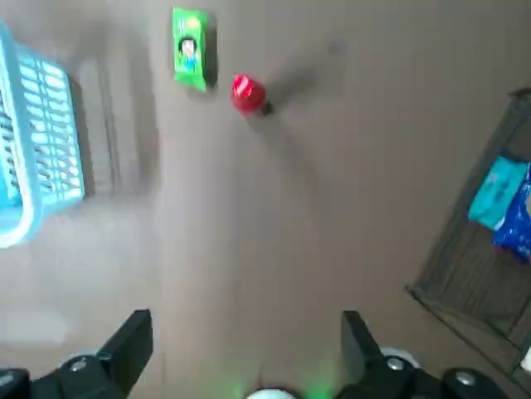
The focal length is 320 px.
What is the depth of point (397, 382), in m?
0.087
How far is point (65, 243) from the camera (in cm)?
63.4
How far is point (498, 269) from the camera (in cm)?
60.8
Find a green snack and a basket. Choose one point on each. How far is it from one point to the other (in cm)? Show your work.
Green snack: pixel (191, 22), depth: about 52.9 cm
Basket: pixel (34, 182), depth: about 44.0 cm
Offset in the image plane: about 33.3 cm
Depth offset = 52.9 - 44.0 = 8.9 cm
Total distance = sqrt(offset in the image plane^2 + depth offset^2) = sqrt(33.3^2 + 8.9^2) = 34.5 cm
